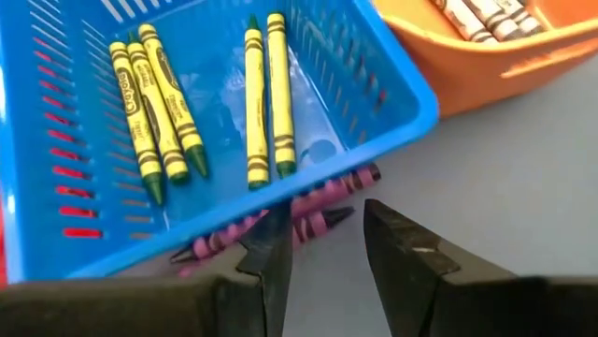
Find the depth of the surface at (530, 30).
0.133 m
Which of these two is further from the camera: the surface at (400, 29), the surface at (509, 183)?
The surface at (509, 183)
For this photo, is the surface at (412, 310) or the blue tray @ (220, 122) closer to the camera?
The surface at (412, 310)
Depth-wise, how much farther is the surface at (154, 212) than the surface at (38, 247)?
0.050 m
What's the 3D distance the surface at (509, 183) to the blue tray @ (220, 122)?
0.126 m
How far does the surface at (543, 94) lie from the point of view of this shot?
0.133 m
